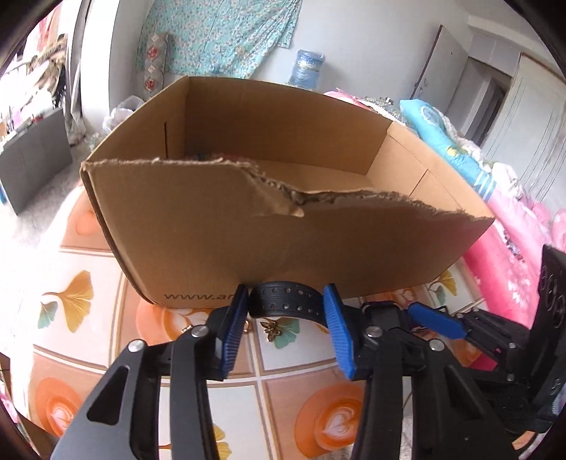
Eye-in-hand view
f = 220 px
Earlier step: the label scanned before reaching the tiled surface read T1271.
[request] For the log: distance between the surface at (195,148) and the surface at (437,331)? A rough figure will do. Write numbers in words.
[reply] Three hundred thirty-seven millimetres
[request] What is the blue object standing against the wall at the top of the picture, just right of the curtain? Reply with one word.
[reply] Bottle
[request] So how far away from us is the torn cardboard box at (248,230) in this picture? A rough figure will do. Write numbers in words.
[reply] Eighty-six millimetres
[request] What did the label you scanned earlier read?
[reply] The label I scanned earlier read T1271.
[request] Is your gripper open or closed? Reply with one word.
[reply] Open
[request] Guess how far the perforated black strap at (287,306) is from the lens. A rough figure will do. Write numbers in words.
[reply] One hundred three millimetres
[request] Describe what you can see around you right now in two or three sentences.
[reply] A large open cardboard box with a ragged, torn edge sits on a glossy tiled surface decorated with orange fruit and flower patterns. In front of it, black gripper fingers with blue parts are around a dark strap with small holes. Behind the box are colourful fabrics, a patterned curtain, a blue bottle and a pale wall.
[request] Give an estimate of the distance between the torn cardboard box at (248,230) and the perforated black strap at (287,306). A rough figure will do. Write numbers in words.
[reply] Forty-three millimetres
